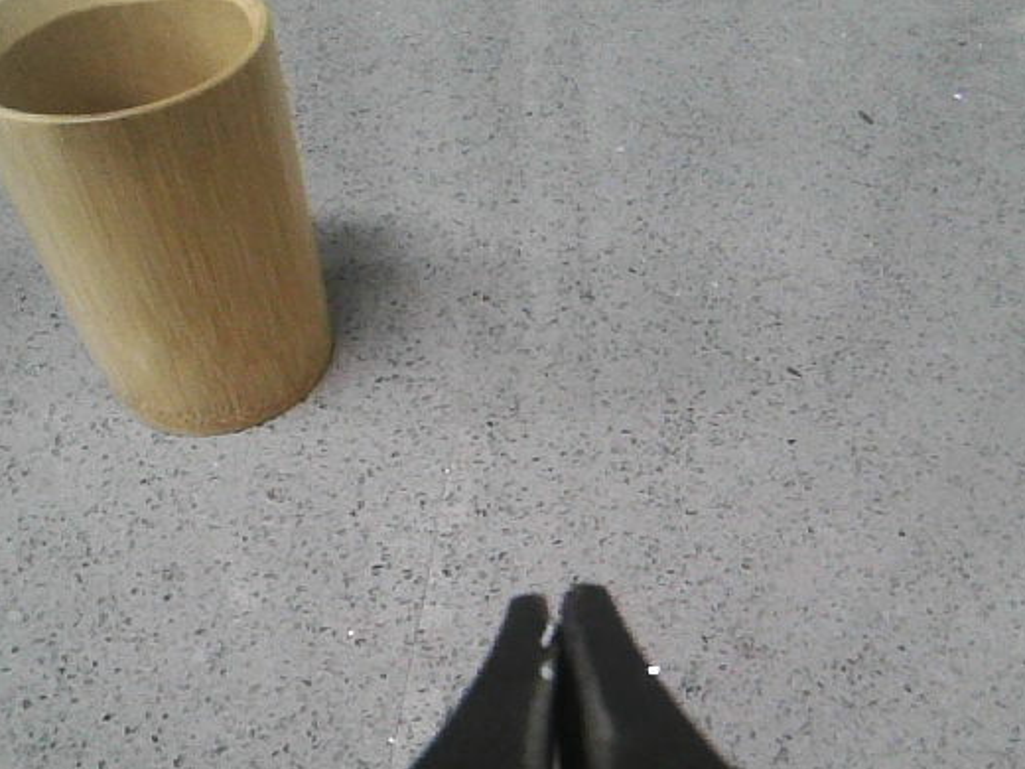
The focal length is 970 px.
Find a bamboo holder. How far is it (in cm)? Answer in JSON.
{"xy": [119, 81], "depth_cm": 30.2}
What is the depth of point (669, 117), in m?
0.47
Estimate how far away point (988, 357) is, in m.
0.38
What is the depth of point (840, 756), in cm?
27.5
